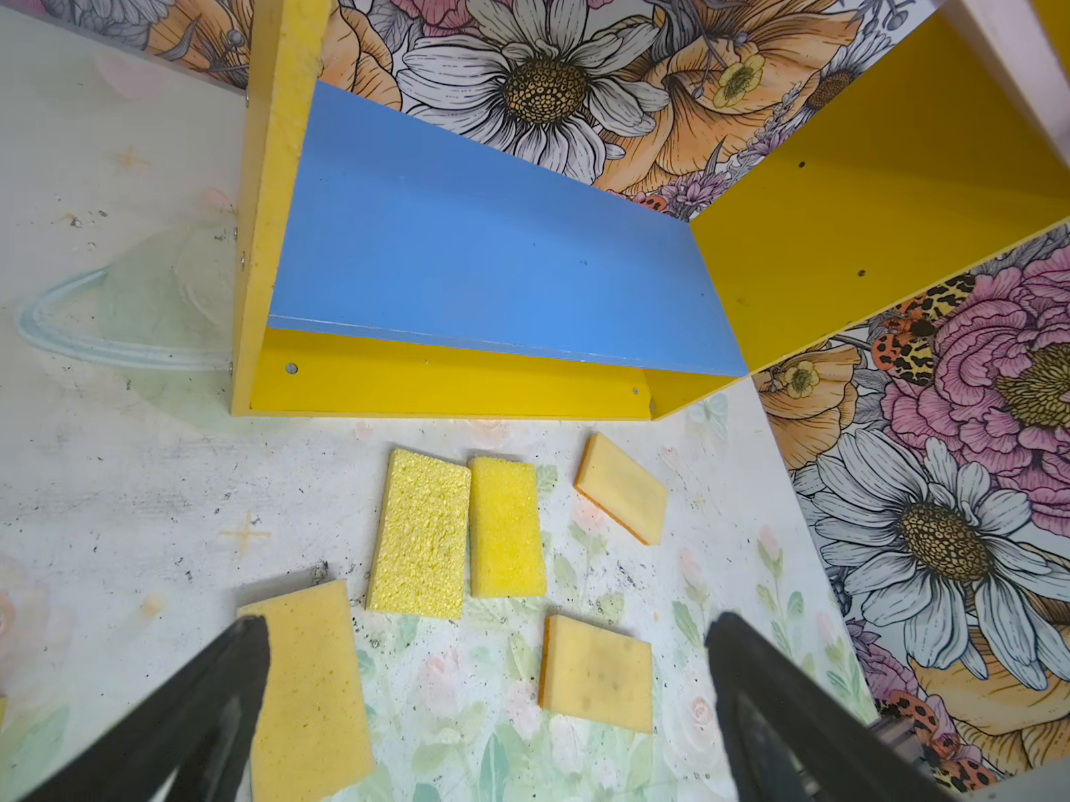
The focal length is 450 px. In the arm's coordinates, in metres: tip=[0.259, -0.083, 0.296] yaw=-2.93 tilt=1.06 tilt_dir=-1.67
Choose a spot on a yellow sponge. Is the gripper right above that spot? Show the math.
Yellow sponge: pixel (420, 558)
Where the gripper would land: (291, 658)
Gap right in the picture ≈ 0.087 m
Gap up in the picture ≈ 0.067 m
Picture right, in the arm's axes = (cos(yaw), sin(yaw)) = (cos(-2.93), sin(-2.93)) = (-0.978, -0.210)
Picture up, in the arm's axes = (-sin(yaw), cos(yaw)) = (0.210, -0.978)
Move = gap right × picture right + gap up × picture up = 0.087 × (-0.978, -0.210) + 0.067 × (0.210, -0.978) = (-0.071, -0.084) m
Target = tip + move = (0.259, -0.083) + (-0.071, -0.084) = (0.188, -0.167) m
Distance to move = √((-0.071)² + (-0.084)²) = 0.110 m
Lined up (within 0.02 m)? 0.110 ≥ 0.02, so no
